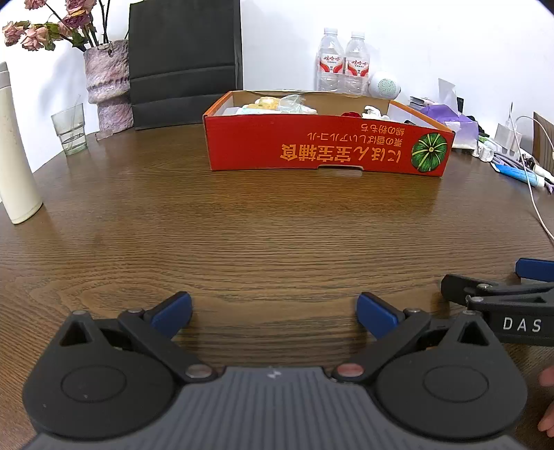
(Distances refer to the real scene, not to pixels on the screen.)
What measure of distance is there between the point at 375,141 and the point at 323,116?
74 mm

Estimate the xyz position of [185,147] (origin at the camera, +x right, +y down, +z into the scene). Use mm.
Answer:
(-147, -138, 388)

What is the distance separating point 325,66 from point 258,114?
0.375 m

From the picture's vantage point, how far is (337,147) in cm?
29.3

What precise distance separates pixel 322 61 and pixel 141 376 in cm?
63.8

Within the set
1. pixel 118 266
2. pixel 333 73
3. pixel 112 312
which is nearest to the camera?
pixel 112 312

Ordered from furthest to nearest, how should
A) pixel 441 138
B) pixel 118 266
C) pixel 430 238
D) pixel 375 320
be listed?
1. pixel 441 138
2. pixel 430 238
3. pixel 118 266
4. pixel 375 320

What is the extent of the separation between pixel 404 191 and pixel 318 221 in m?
0.131

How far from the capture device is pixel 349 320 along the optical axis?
149 mm

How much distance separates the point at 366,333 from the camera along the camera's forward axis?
0.462 ft

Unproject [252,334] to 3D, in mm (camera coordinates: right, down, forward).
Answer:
(-14, 59, 142)

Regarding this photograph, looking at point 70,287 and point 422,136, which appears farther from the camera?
point 422,136

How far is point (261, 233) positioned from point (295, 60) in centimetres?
54.1

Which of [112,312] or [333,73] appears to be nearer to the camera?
[112,312]

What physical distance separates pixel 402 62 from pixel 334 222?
0.605 metres

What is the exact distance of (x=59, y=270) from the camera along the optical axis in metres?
0.171

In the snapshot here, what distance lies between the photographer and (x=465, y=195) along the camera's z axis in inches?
11.16

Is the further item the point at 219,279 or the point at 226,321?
the point at 219,279

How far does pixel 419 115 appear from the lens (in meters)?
0.356

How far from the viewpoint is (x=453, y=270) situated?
0.178 m

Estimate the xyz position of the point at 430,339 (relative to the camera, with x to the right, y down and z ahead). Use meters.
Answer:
(0.059, 0.041, 0.080)

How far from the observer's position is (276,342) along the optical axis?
138 mm

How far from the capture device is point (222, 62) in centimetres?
44.1
